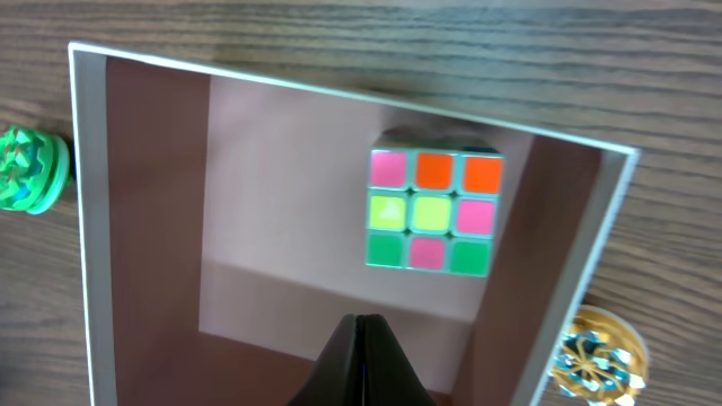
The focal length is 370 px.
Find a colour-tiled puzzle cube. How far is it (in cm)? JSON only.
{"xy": [434, 186], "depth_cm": 15.5}
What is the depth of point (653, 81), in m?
0.182
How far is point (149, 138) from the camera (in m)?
0.170
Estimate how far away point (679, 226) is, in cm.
19.9
